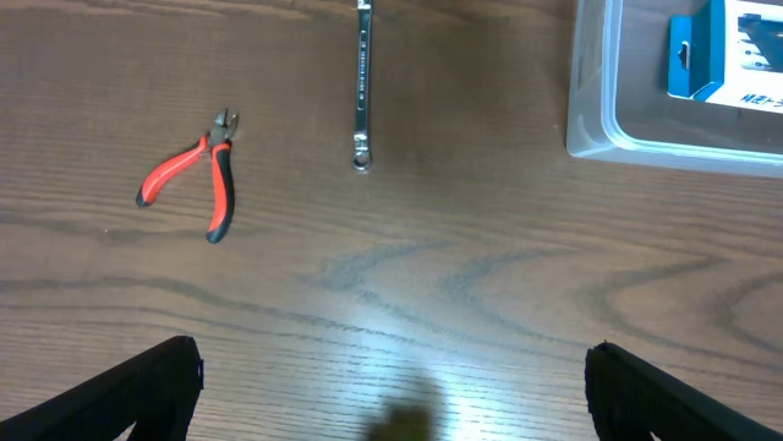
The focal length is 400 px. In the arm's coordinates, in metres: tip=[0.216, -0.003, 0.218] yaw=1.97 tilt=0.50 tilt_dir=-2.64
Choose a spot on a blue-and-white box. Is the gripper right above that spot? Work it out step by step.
Blue-and-white box: pixel (727, 41)
Going straight down, the gripper lands at: (407, 274)
Gap right in the picture ≈ 0.220 m
Gap up in the picture ≈ 0.168 m
Picture right, in the arm's axes = (cos(yaw), sin(yaw)) = (cos(1.97), sin(1.97)) = (-0.389, 0.921)
Picture up, in the arm's axes = (-sin(yaw), cos(yaw)) = (-0.921, -0.389)
Move = gap right × picture right + gap up × picture up = 0.220 × (-0.389, 0.921) + 0.168 × (-0.921, -0.389) = (-0.240, 0.137) m
Goal = tip + move = (0.216, -0.003) + (-0.240, 0.137) = (-0.024, 0.134) m
Distance to move = √((-0.240)² + 0.137²) = 0.276 m
Lined up (within 0.02 m)? 0.276 ≥ 0.02, so no
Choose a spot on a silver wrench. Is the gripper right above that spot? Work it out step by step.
Silver wrench: pixel (362, 153)
Going straight down, the gripper lands at: (407, 274)
Gap right in the picture ≈ -0.039 m
Gap up in the picture ≈ 0.099 m
Picture right, in the arm's axes = (cos(yaw), sin(yaw)) = (cos(1.97), sin(1.97)) = (-0.389, 0.921)
Picture up, in the arm's axes = (-sin(yaw), cos(yaw)) = (-0.921, -0.389)
Move = gap right × picture right + gap up × picture up = -0.039 × (-0.389, 0.921) + 0.099 × (-0.921, -0.389) = (-0.076, -0.074) m
Goal = tip + move = (0.216, -0.003) + (-0.076, -0.074) = (0.140, -0.077) m
Distance to move = √((-0.076)² + (-0.074)²) = 0.106 m
Lined up (within 0.02 m)? 0.106 ≥ 0.02, so no
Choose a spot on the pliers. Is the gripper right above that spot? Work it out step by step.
Pliers: pixel (213, 145)
Going straight down, the gripper lands at: (407, 274)
Gap right in the picture ≈ -0.166 m
Gap up in the picture ≈ 0.107 m
Picture right, in the arm's axes = (cos(yaw), sin(yaw)) = (cos(1.97), sin(1.97)) = (-0.389, 0.921)
Picture up, in the arm's axes = (-sin(yaw), cos(yaw)) = (-0.921, -0.389)
Move = gap right × picture right + gap up × picture up = -0.166 × (-0.389, 0.921) + 0.107 × (-0.921, -0.389) = (-0.034, -0.195) m
Goal = tip + move = (0.216, -0.003) + (-0.034, -0.195) = (0.182, -0.198) m
Distance to move = √((-0.034)² + (-0.195)²) = 0.198 m
Lined up (within 0.02 m)? 0.198 ≥ 0.02, so no
